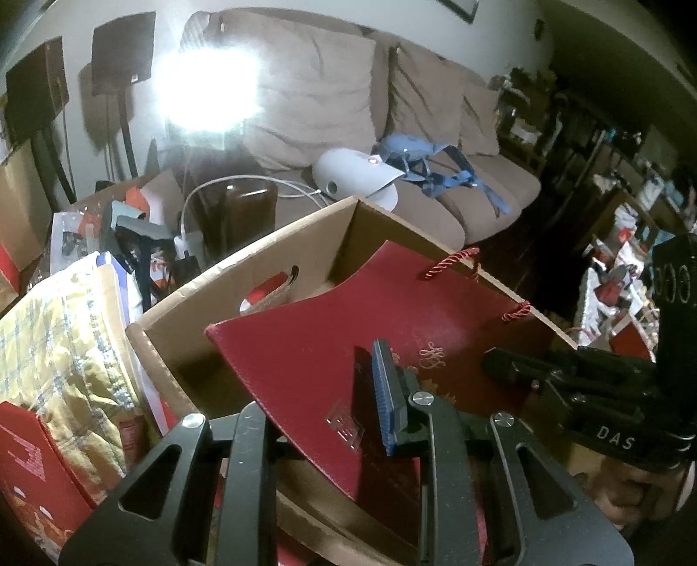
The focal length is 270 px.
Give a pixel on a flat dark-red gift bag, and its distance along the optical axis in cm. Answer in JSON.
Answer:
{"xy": [314, 362], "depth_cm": 11.0}

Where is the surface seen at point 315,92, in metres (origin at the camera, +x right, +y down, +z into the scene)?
(-0.088, -0.539, 0.635)

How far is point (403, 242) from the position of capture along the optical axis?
0.252 meters

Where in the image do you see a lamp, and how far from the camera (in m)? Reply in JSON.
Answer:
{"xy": [205, 91], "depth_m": 0.309}

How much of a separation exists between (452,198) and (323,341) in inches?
31.71

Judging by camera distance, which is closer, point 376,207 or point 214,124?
point 376,207

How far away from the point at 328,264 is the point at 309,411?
0.736ft

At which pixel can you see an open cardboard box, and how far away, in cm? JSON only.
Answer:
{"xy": [244, 270], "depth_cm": 18.9}

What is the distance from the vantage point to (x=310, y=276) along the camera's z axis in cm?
28.3

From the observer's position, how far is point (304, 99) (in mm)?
620

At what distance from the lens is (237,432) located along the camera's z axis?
0.216 ft

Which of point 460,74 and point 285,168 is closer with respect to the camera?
point 285,168

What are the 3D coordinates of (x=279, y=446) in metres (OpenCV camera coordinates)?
(-0.022, 0.055, 0.073)

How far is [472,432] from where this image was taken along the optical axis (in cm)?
6.6

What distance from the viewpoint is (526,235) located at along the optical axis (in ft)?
5.442

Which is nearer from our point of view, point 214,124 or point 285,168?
point 214,124

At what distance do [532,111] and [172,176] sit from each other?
2.835 metres

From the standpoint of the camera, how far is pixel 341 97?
2.291 feet

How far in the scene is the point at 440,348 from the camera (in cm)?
15.0

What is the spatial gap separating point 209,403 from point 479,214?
0.886 meters
